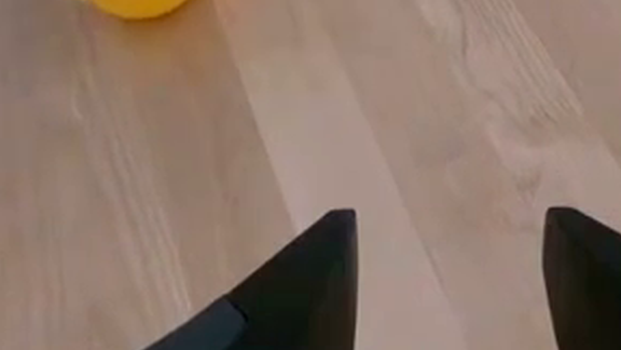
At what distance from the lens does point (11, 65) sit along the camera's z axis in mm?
341

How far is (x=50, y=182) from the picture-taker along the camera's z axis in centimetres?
31.2

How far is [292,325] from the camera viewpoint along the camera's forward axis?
7.0 cm

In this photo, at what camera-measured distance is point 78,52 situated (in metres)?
0.342

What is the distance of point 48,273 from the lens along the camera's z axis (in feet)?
0.963

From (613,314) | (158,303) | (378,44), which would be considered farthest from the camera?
(378,44)

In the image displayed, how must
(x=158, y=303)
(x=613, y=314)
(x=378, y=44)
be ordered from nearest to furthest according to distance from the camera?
(x=613, y=314), (x=158, y=303), (x=378, y=44)

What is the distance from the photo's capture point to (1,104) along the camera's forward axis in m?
0.332

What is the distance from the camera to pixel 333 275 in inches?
3.25

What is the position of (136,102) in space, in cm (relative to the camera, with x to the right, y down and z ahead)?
(-7.8, -3.4, 32.6)

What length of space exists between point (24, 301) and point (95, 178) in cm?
5.6

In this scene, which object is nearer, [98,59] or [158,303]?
[158,303]

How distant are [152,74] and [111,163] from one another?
0.047 metres

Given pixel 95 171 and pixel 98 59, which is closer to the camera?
pixel 95 171

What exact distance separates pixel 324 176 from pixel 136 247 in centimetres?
8.1

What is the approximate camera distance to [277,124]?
314 millimetres

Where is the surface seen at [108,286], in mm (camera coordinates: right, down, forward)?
(-78, 43, 289)

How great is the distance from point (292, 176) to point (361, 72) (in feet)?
0.200

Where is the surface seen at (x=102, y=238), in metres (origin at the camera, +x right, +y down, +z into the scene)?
(-0.084, 0.025, 0.298)

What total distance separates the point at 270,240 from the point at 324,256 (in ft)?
0.671

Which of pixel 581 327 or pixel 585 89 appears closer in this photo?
pixel 581 327

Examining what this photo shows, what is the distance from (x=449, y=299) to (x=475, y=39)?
12.7cm

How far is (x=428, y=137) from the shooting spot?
305mm
